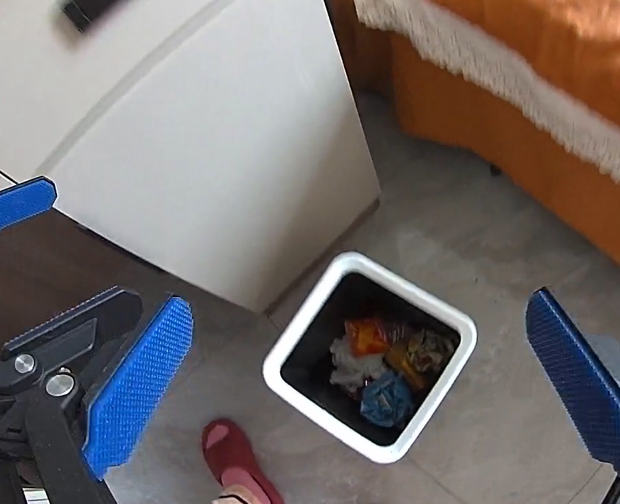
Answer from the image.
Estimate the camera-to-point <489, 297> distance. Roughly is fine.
approximately 0.74 meters
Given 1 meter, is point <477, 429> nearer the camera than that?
yep
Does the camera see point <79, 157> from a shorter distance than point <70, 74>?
nope
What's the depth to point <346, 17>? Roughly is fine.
approximately 0.58 meters
